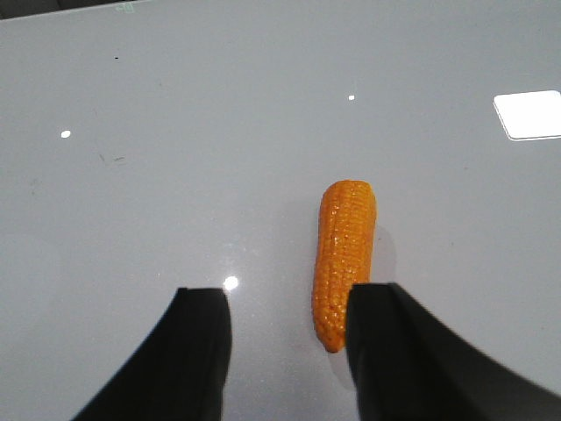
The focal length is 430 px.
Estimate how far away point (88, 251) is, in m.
0.39
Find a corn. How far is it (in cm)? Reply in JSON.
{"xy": [347, 210], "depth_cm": 32.3}
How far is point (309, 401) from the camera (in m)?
0.28
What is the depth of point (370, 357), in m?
0.08
